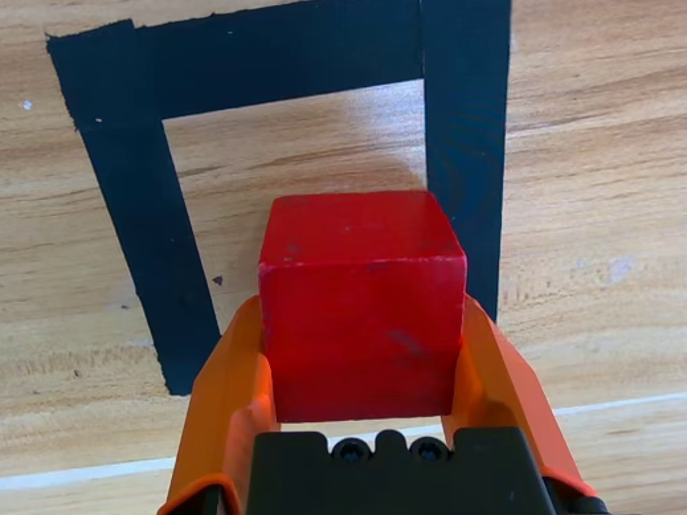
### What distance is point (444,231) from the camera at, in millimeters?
Around 109 millimeters.

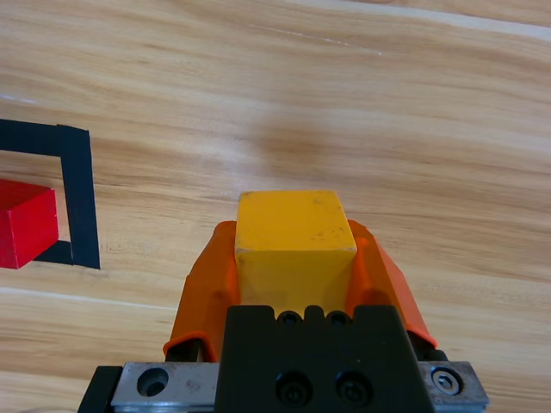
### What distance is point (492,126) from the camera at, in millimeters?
Around 201 millimeters.

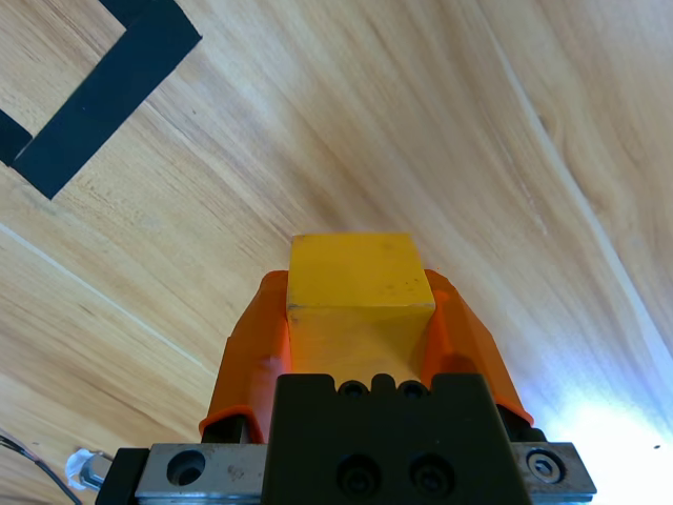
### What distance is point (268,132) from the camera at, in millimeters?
Around 175 millimeters.

